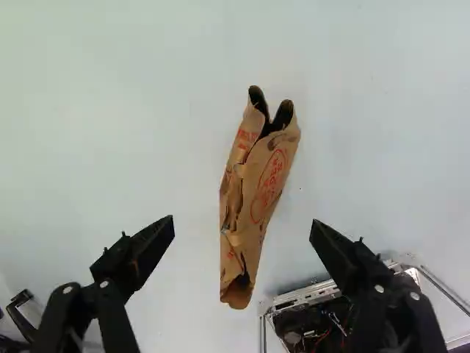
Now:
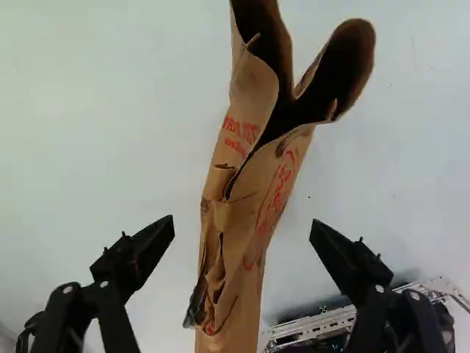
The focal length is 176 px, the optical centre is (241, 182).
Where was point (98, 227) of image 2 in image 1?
[137, 211]
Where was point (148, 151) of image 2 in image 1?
[181, 152]
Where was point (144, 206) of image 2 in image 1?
[175, 194]
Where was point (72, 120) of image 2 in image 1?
[128, 130]
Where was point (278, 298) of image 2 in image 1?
[277, 274]
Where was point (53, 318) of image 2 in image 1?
on the gripper
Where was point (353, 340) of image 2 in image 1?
on the gripper
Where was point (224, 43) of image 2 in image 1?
[239, 79]
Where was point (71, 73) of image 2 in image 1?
[130, 97]
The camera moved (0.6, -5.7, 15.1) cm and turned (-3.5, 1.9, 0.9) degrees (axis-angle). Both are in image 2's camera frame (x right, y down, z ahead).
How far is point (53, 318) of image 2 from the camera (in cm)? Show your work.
In image 1: it moves with the camera, so can't triangulate
Estimated depth ≈ 8.3 cm
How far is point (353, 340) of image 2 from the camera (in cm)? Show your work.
In image 1: it moves with the camera, so can't triangulate
Estimated depth ≈ 7.9 cm
